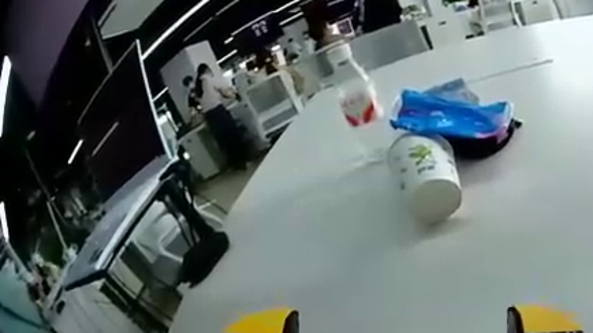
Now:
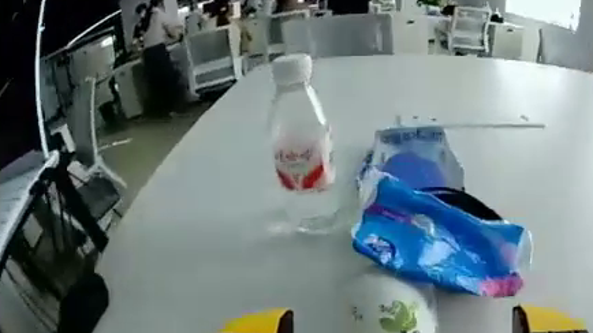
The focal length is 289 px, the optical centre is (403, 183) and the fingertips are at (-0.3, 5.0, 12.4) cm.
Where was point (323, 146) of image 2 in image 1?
[369, 92]
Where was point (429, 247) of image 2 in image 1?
[438, 120]
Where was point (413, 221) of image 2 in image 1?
[431, 114]
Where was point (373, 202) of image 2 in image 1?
[402, 107]
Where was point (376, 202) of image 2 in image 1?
[404, 107]
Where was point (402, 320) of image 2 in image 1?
[422, 151]
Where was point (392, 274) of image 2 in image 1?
[416, 134]
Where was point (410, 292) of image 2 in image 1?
[428, 141]
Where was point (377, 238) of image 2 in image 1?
[405, 122]
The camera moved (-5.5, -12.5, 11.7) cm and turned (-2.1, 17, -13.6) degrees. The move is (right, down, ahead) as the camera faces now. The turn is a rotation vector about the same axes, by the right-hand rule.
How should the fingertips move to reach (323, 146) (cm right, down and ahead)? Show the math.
In image 1: (369, 92)
Lens distortion: small
Corrected for the turn = (369, 92) rotated by (2.1, -17, 13.6) degrees = (303, 57)
Shift in y = 57 − 146 = -89 px
Pixels from centre = 57 − 183 = -126 px
Depth = (focal length × move down − pixels from centre × move ahead) ÷ shift = (289 × (-12.5) − (-126) × 11.7) ÷ (-89) = (-3612.5 − (-1474.2)) ÷ (-89) = -2138.3 ÷ (-89) = 24.0 cm
Right of the camera ≈ -6.9 cm
Down from the camera ≈ -3.2 cm
From the fingertips = (right, down, depth) − fingertips = (-6.9, -3.2, 24.0) − (-0.3, 5.0, 12.4) = (-6.6, -8.2, 11.6) cm
Between the fingers? no
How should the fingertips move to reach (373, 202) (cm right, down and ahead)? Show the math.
In image 1: (402, 107)
Lens distortion: small
Corrected for the turn = (402, 107) rotated by (2.1, -17, 13.6) degrees = (335, 84)
Shift in y = 84 − 202 = -118 px
Pixels from centre = 84 − 183 = -99 px
Depth = (focal length × move down − pixels from centre × move ahead) ÷ shift = (289 × (-12.5) − (-99) × 11.7) ÷ (-118) = (-3612.5 − (-1158.3)) ÷ (-118) = -2454.2 ÷ (-118) = 20.8 cm
Right of the camera = (x − centre x) × depth ÷ focal length = (373 − 403) × 20.8 ÷ 289 = -2.2 cm
Down from the camera = (y − centre y) × depth ÷ focal length = (202 − 183) × 20.8 ÷ 289 = 1.4 cm
From the fingertips = (right, down, depth) − fingertips = (-2.2, 1.4, 20.8) − (-0.3, 5.0, 12.4) = (-1.9, -3.6, 8.4) cm
Between the fingers? no
